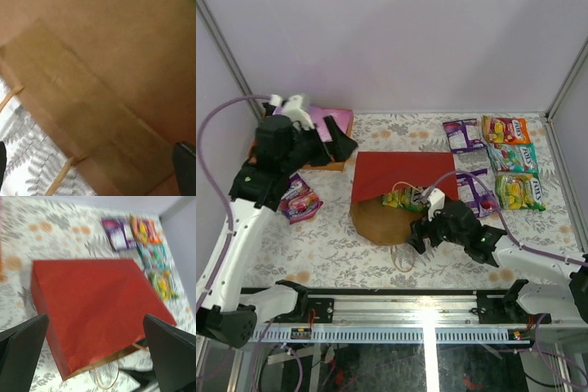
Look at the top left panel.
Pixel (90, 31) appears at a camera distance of 0.24 m.
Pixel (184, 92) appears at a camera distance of 0.22 m.
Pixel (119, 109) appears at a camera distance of 0.22 m.
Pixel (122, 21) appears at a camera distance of 0.24 m.
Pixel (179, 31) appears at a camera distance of 0.23 m.
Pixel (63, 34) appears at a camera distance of 0.24 m.
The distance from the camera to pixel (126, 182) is 0.22 m.
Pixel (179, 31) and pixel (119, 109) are 0.07 m apart.
